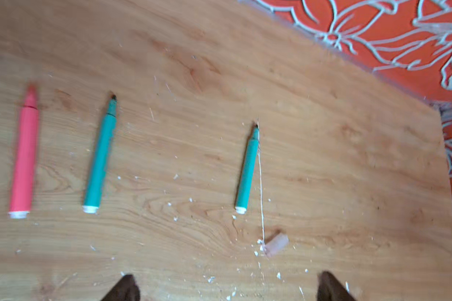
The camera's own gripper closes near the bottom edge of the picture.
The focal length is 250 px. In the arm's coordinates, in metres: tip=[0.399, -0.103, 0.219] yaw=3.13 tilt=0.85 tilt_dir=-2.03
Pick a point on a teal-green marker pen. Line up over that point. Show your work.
Teal-green marker pen: pixel (91, 202)
Going straight down, the gripper lands at: (138, 246)
Offset right in the picture ≈ -0.051 m
Offset up in the picture ≈ 0.041 m
Picture right, in the arm's axes = (cos(yaw), sin(yaw)) = (cos(3.13), sin(3.13)) = (-1.000, 0.012)
Picture up, in the arm's axes = (-sin(yaw), cos(yaw)) = (-0.012, -1.000)
Move = offset right × picture right + offset up × picture up = -0.051 × (-1.000, 0.012) + 0.041 × (-0.012, -1.000) = (0.051, -0.042) m
Goal = tip + move = (0.399, -0.103) + (0.051, -0.042) = (0.450, -0.145) m
Distance to move = √(0.051² + (-0.042)²) = 0.066 m
Lined up to begin with (within 0.02 m)? 0.066 ≥ 0.02, so no
